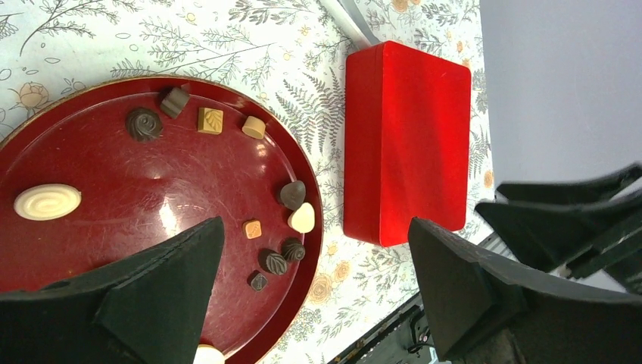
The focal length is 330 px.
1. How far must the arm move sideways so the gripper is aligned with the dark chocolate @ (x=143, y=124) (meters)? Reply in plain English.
The lateral shift required before the jaws line up with the dark chocolate @ (x=143, y=124) is 0.148 meters to the left.
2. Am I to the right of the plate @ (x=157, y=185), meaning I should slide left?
yes
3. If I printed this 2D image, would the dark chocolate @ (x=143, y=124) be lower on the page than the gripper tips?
No.
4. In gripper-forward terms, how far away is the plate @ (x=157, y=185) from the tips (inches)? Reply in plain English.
The fingertips would draw level with the plate @ (x=157, y=185) after a forward move of 4.3 inches.
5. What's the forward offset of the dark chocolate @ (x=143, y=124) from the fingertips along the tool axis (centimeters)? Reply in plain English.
In the gripper's forward direction, the gap from the tips to the dark chocolate @ (x=143, y=124) measures 13.2 centimeters.
